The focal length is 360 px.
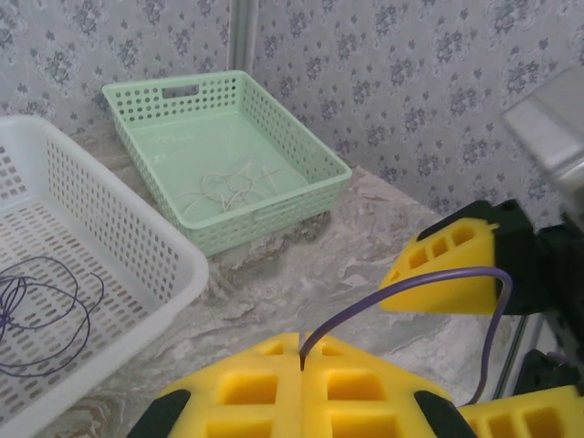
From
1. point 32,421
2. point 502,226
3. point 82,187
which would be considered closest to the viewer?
point 502,226

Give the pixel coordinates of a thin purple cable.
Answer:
[411,284]

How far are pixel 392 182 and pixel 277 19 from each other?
401mm

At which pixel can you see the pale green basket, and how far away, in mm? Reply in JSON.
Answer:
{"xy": [229, 147], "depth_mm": 636}

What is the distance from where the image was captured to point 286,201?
46.2 centimetres

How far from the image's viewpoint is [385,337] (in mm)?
435

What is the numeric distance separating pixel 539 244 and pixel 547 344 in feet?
1.341

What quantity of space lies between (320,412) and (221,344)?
361 mm

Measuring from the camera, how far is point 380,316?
454mm

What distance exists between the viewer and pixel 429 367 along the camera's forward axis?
0.419m

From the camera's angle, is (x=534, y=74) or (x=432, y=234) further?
(x=534, y=74)

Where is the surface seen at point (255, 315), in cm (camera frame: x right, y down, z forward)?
(-4.9, 11.3, 42.4)

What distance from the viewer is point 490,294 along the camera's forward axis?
0.576 feet

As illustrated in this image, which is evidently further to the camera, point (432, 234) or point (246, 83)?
point (246, 83)

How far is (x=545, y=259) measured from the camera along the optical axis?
0.528 ft

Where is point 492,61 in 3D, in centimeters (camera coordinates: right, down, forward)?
(29.0, -23.4, 52.4)

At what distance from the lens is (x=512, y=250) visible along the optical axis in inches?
6.24

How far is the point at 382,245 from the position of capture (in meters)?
0.542

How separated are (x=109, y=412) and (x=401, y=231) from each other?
449 mm
